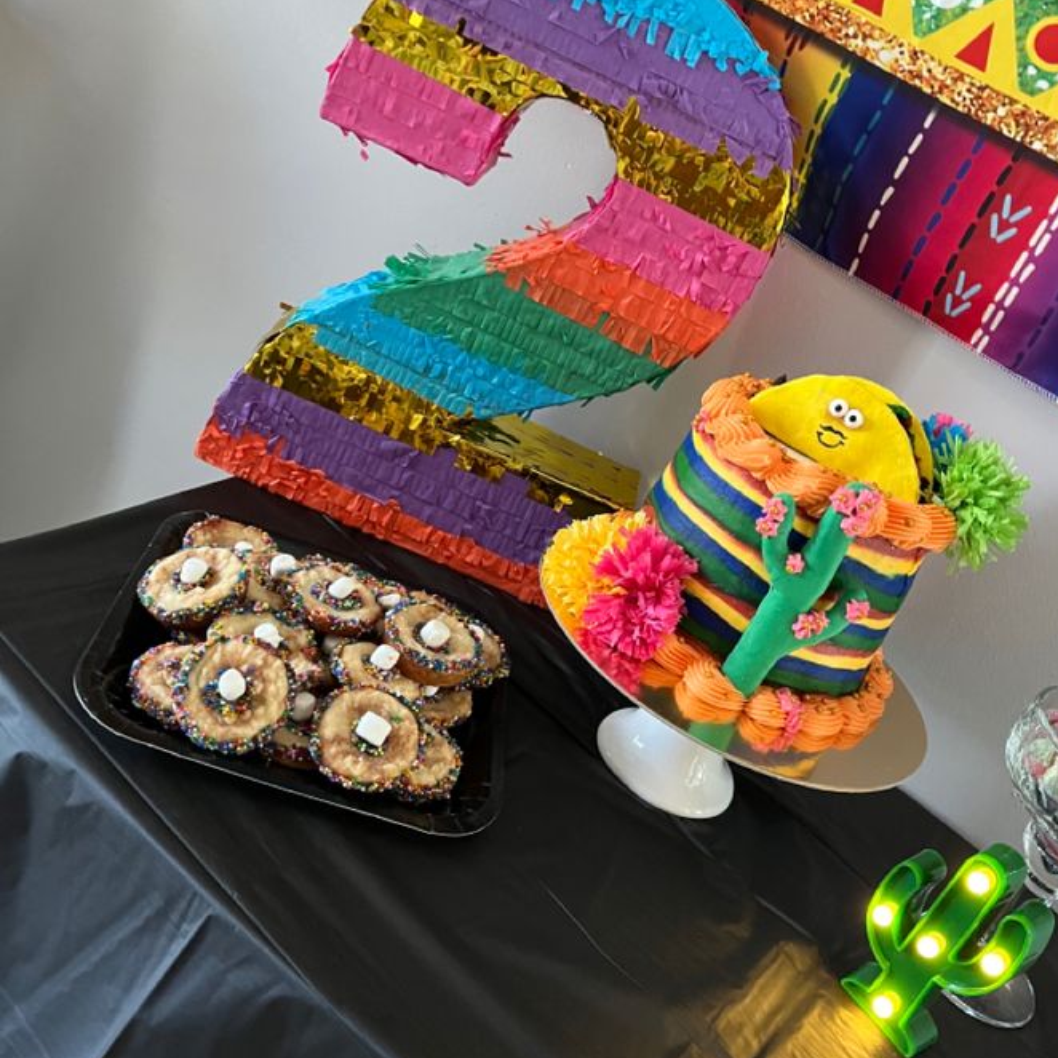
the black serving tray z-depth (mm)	951
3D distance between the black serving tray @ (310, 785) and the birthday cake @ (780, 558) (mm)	273
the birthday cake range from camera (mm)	971
